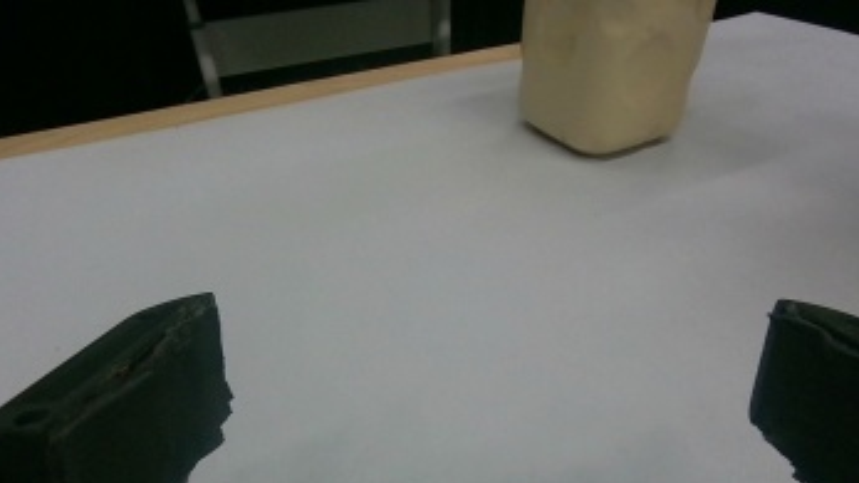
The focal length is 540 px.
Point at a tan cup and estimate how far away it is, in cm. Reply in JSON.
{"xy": [610, 70], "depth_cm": 27.8}
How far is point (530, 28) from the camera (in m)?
0.307
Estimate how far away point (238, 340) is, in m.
0.206
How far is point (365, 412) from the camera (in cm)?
18.0
